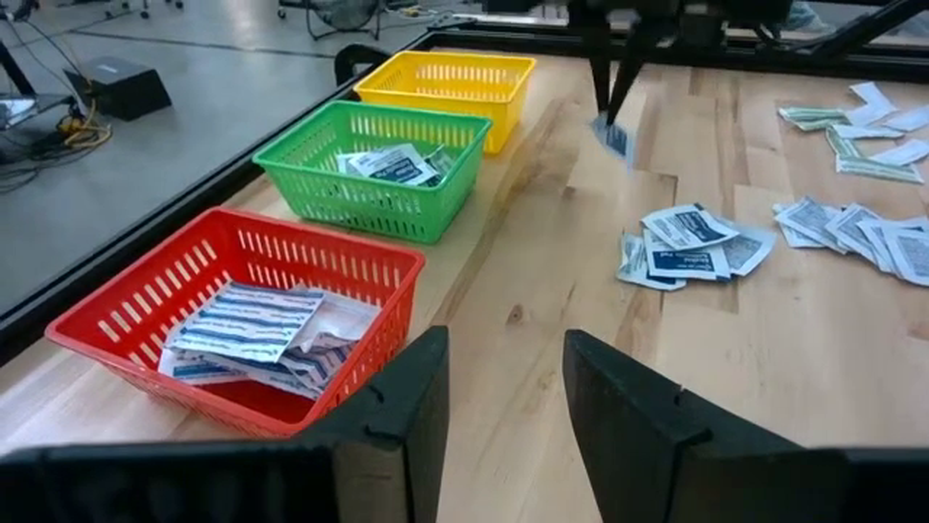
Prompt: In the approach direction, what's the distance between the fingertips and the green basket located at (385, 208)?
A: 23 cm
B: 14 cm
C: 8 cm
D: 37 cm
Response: A: 23 cm

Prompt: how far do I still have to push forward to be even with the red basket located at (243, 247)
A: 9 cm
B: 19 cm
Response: B: 19 cm

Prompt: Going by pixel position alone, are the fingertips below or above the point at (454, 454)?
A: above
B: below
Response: A: above

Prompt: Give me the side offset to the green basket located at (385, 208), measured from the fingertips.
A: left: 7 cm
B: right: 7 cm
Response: A: left: 7 cm

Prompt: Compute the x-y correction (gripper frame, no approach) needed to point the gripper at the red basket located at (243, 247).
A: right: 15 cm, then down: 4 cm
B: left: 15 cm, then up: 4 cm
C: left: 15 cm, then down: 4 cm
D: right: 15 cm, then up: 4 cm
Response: C: left: 15 cm, then down: 4 cm

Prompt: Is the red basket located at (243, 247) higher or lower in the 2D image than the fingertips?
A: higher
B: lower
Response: A: higher

